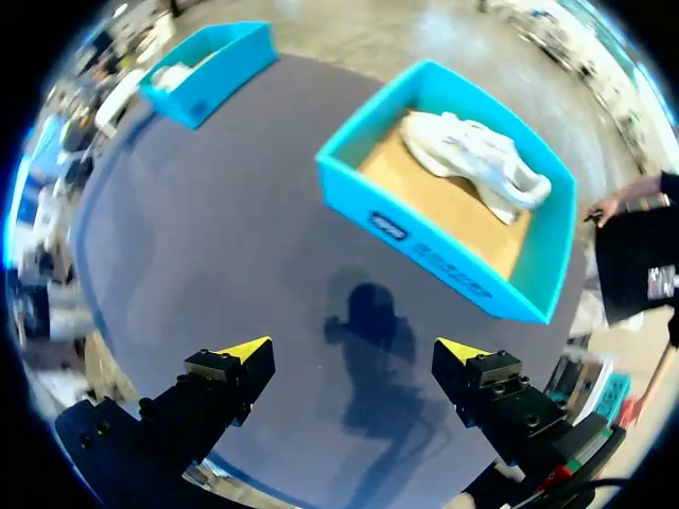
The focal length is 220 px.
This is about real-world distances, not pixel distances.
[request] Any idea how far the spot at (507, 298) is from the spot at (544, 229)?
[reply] That's roughly 208 millimetres.
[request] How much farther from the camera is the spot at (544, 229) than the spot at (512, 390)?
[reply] Roughly 247 millimetres.
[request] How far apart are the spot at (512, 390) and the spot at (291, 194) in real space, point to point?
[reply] Around 381 millimetres.
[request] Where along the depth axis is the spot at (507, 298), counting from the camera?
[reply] Estimated at 237 millimetres.
